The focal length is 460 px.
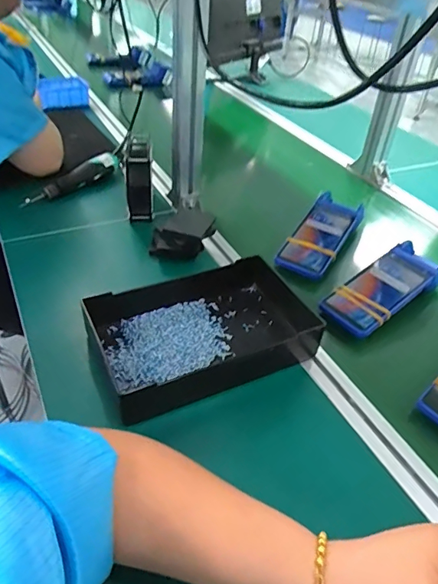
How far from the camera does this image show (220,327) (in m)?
0.60

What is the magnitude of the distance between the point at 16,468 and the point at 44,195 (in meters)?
0.65

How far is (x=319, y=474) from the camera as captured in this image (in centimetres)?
52.9

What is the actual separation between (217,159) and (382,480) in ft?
4.31

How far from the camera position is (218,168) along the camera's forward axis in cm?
166.0

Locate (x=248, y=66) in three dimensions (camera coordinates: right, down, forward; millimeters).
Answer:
(99, -757, 1549)

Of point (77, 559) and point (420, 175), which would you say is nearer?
point (77, 559)

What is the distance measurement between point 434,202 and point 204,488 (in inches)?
40.83

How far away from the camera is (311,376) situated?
1.879ft

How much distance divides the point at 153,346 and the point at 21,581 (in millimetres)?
337

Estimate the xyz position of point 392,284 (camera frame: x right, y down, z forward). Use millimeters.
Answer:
(248, -10, 659)

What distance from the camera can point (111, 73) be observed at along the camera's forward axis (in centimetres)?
146.1

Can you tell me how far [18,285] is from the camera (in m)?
0.76

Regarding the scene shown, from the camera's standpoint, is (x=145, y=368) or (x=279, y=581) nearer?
(x=279, y=581)

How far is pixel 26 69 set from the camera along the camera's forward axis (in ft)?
2.99

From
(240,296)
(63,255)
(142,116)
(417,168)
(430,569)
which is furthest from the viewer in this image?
(142,116)

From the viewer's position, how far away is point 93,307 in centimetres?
56.5

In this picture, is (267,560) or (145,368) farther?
(145,368)

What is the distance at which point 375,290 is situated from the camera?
660 millimetres

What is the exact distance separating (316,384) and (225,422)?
0.414 ft

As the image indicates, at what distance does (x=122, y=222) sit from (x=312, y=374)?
0.43 m

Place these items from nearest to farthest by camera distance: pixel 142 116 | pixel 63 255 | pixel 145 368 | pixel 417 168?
pixel 145 368 < pixel 63 255 < pixel 417 168 < pixel 142 116

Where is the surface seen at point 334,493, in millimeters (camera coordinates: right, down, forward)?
(131, 229, 524)
